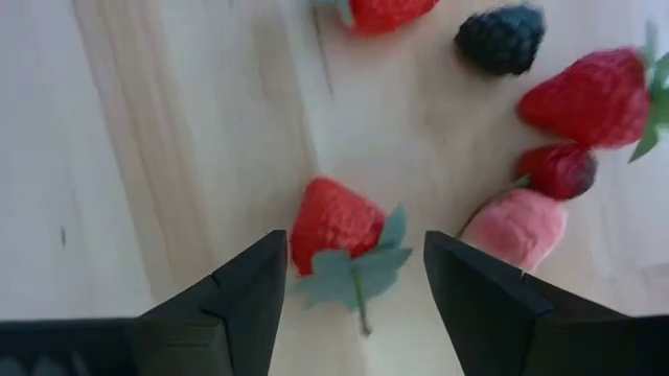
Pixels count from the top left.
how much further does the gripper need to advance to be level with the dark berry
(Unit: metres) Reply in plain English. Looks like 0.03 m.
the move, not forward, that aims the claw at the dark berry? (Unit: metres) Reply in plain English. I'd say 0.05 m to the right and 0.06 m up.
